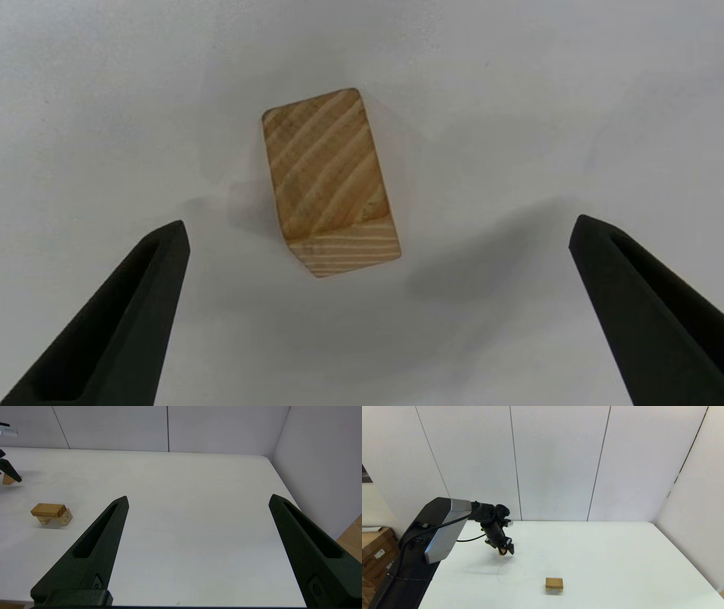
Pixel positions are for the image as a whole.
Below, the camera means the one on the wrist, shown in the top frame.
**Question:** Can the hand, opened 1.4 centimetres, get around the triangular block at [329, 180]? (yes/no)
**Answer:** No.

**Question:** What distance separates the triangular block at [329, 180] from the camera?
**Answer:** Somewhere near 11.7 centimetres.

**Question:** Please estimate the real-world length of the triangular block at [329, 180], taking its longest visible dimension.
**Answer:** 4.5 centimetres end to end.

